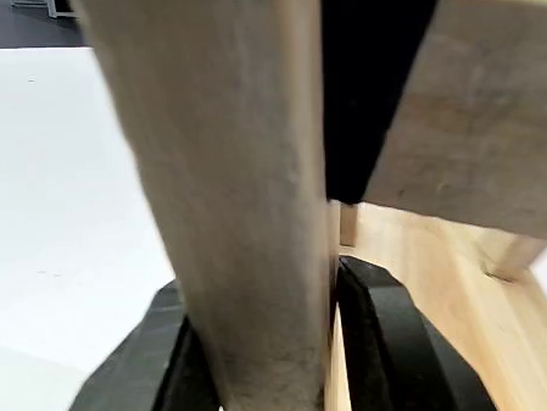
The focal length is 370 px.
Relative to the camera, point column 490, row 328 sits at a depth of 21.0cm.
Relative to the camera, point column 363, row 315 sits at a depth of 6.9cm.
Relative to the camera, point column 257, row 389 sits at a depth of 7.0cm.
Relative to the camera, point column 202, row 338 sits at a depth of 6.5cm.
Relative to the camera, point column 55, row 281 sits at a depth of 20.0cm.
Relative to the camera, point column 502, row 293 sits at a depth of 23.7cm.
